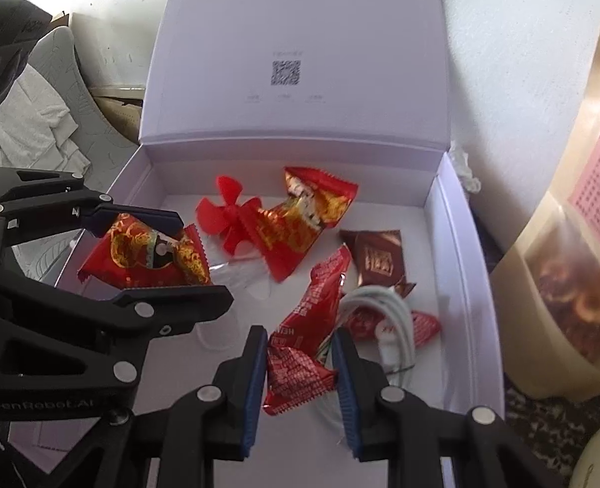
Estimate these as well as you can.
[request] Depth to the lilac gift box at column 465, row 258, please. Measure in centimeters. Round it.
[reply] 15
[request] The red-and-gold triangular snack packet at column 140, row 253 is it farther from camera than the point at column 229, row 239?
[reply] no
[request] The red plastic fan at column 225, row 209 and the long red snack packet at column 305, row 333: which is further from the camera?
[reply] red plastic fan
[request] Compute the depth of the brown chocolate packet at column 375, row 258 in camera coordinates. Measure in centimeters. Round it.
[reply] 19
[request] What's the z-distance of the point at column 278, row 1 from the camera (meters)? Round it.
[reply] 0.17
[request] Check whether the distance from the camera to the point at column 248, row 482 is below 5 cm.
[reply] no
